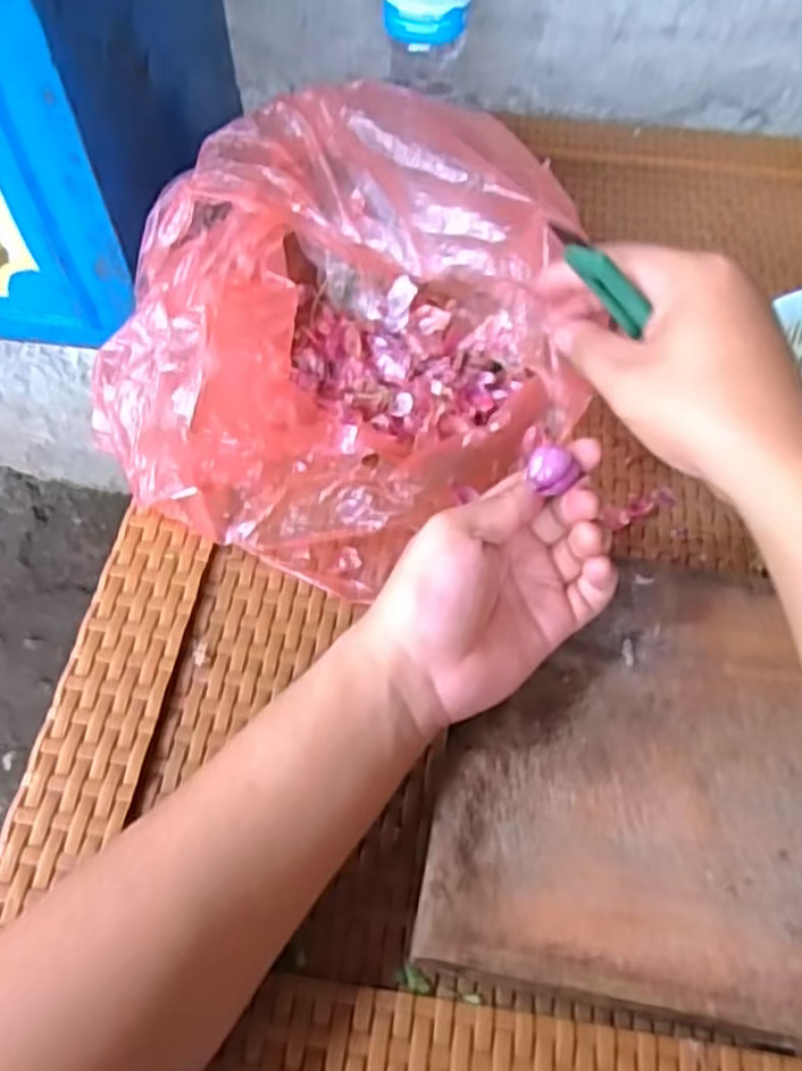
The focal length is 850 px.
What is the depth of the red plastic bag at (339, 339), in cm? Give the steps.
Edges: (356, 81), (353, 600)
Actual size ≈ 32.7 cm
Apparent size = √((356 − 353)² + (600 − 81)²) = 519 px
Depth = focal length × actual size / apparent size = 850 × 32.7 / 519 = 53.6 cm
